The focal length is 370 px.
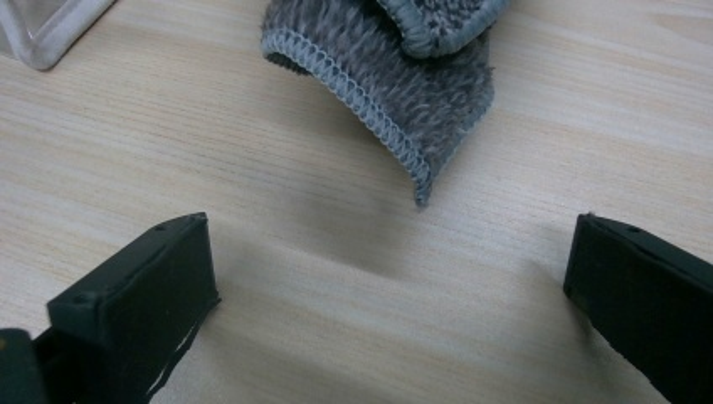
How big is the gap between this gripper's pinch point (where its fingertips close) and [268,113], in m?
0.054

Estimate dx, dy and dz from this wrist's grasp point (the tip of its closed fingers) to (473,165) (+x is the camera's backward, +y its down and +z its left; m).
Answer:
(-0.003, -0.018, -0.028)

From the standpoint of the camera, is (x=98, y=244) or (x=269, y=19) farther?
(x=98, y=244)

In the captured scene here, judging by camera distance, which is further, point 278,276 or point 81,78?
point 81,78

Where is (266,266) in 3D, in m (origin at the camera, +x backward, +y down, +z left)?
(-0.101, 0.018, 0.025)

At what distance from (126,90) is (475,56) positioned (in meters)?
0.118

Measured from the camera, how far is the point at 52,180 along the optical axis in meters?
0.113

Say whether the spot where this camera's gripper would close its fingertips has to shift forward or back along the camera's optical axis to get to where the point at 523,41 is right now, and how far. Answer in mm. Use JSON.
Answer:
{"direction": "forward", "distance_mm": 27}

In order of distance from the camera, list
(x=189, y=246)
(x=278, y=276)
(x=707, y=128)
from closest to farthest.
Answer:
(x=189, y=246) → (x=278, y=276) → (x=707, y=128)

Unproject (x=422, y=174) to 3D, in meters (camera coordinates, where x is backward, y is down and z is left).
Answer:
(-0.081, -0.006, -0.015)

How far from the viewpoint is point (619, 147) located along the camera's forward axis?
118mm

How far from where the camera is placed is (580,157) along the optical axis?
11.6 centimetres

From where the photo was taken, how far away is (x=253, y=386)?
0.088 m

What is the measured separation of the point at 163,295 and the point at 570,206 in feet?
0.359

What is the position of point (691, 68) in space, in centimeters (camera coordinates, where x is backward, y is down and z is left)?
(-13.3, -4.9, -12.3)

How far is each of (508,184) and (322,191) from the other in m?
0.057

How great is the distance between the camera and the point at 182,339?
2.86 inches

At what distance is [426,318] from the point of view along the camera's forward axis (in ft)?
0.312

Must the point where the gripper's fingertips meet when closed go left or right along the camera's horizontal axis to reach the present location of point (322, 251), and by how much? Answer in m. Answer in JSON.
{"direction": "left", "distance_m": 0.018}

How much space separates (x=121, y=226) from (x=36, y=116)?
0.057 m

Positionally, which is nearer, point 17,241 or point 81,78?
point 17,241

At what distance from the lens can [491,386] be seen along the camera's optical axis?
0.289ft

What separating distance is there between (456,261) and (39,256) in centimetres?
11.7

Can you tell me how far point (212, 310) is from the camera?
9.5cm

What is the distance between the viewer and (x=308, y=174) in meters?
0.114

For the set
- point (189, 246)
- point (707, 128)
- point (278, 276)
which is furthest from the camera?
point (707, 128)

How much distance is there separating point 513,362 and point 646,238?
0.042 metres
